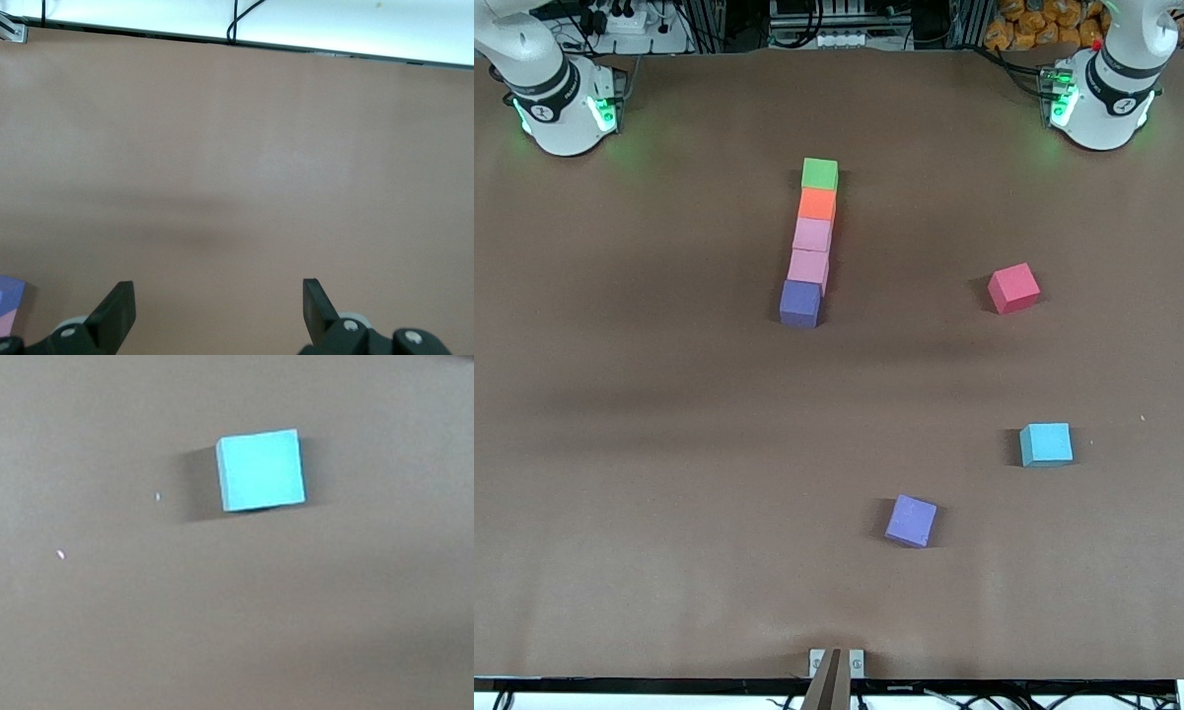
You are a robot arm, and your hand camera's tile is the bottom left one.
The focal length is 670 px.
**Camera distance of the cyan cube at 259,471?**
That's 21.1 in.

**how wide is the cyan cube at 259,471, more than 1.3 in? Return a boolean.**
True

